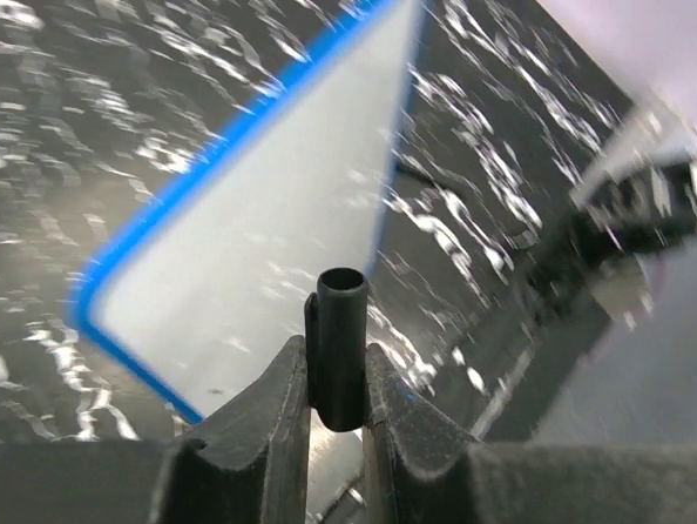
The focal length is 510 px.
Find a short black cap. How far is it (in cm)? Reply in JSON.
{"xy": [340, 334], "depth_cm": 11.5}
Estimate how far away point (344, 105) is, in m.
0.235
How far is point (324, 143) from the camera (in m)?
0.240
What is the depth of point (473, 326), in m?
0.533
